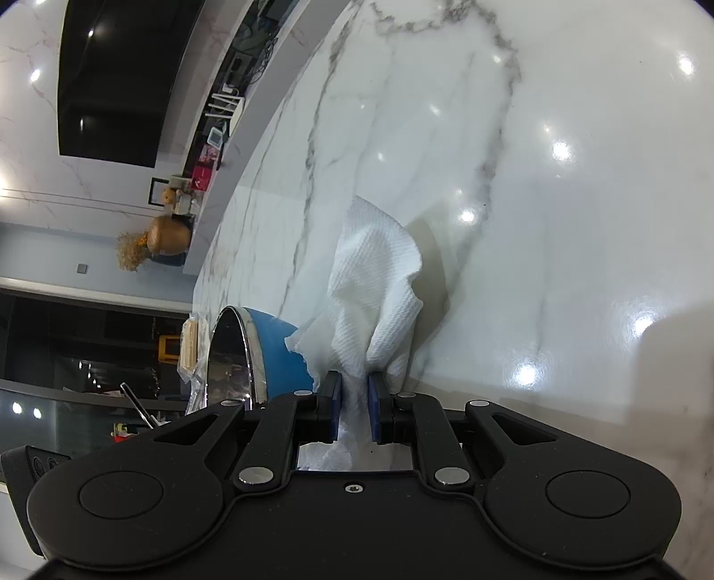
Quick one: depth of the white paper towel at (375, 290)? (in centimeters) No need to be exact. Write numbers in words.
Fourteen centimetres
please estimate depth for point (435, 283)
(in centimeters) No need to be exact. Write numbers in words.
Fourteen centimetres
So which is further, point (321, 404) or point (414, 26)?
Point (414, 26)
From where this photo was taken, how far away is point (543, 209)? (in centimeters) No need to be exact. Write numbers in words.
Eleven centimetres
Depth ordering question: point (504, 40) in front of point (319, 193) relative to the camera?
Yes
Please tell me the depth of point (488, 105) as seen from the camera. (in centimeters) No need to be exact. Write numbers in words.
Thirteen centimetres
